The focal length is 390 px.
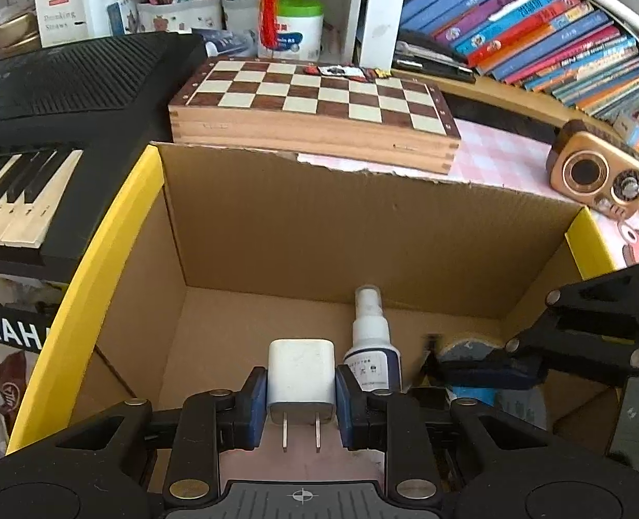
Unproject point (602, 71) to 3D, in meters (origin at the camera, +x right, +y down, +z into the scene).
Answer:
(0.466, -0.316, 0.451)

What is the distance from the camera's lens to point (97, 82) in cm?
35.8

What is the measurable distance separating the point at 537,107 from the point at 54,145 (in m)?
0.629

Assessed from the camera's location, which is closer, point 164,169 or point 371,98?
point 164,169

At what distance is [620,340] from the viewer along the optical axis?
0.113 metres

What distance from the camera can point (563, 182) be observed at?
38.1 centimetres

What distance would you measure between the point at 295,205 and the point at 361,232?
0.039m

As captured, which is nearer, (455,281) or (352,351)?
(352,351)

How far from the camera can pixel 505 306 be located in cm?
24.6

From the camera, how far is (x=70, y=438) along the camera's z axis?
6.8cm

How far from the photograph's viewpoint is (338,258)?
0.225m

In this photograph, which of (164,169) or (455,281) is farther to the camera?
(455,281)

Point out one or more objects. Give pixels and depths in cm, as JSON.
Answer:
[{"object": "small wooden radio", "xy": [599, 179], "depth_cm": 35.5}, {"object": "wooden chessboard case", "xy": [314, 106], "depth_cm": 35.1}, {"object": "white spray bottle", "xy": [371, 339], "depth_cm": 21.3}, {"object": "open cardboard box", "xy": [356, 215], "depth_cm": 19.8}, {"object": "white charger plug", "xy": [301, 376], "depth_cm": 13.2}]

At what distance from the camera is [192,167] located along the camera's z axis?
0.180 meters

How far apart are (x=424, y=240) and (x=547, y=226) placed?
7.2cm

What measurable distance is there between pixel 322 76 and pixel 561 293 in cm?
35.2

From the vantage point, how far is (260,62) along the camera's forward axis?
41.6cm

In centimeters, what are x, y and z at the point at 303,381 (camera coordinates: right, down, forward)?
(-0.6, 4.2, 13.0)
